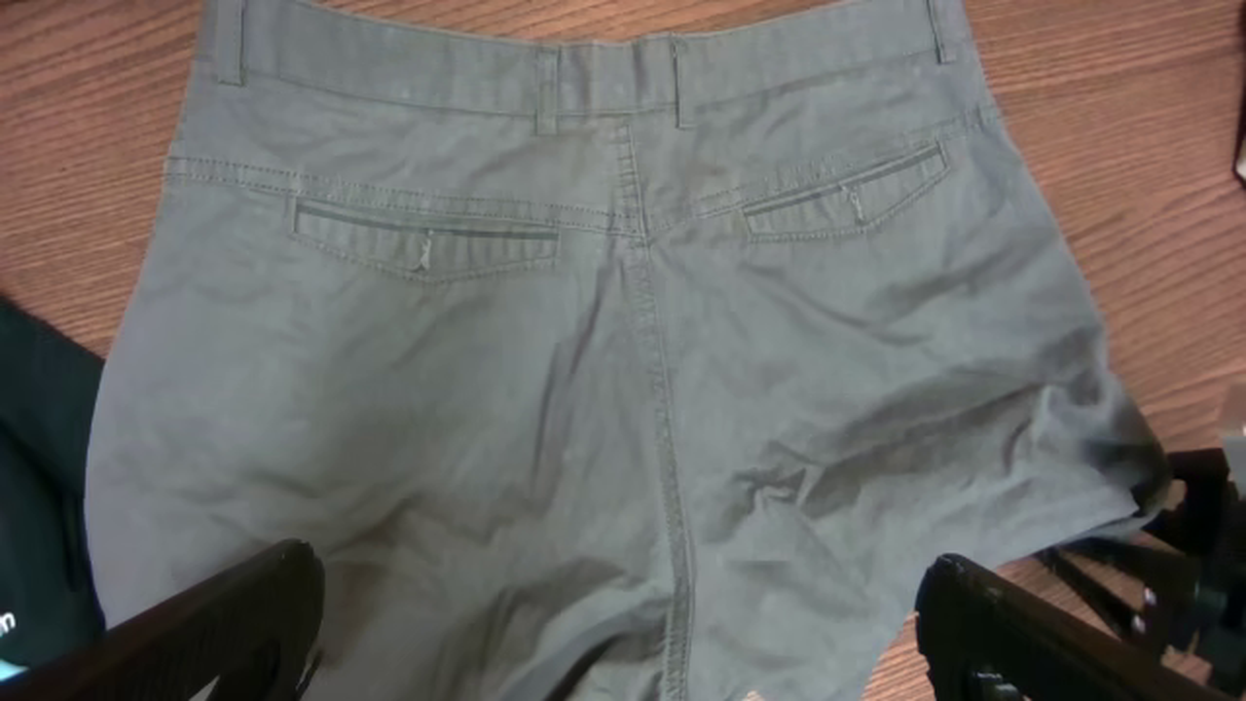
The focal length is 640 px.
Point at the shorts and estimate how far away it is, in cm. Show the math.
Location: (623, 351)
Endpoints: (113, 350), (1104, 350)
Apparent span = 1104 - 113 = 991 px
Actual span ≈ 53.6 cm
Distance = focal length × actual span / apparent span = 640 × 53.6 / 991 = 34.6 cm
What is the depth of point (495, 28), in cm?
34.3
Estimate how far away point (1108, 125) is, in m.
0.409
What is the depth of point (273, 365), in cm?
31.3
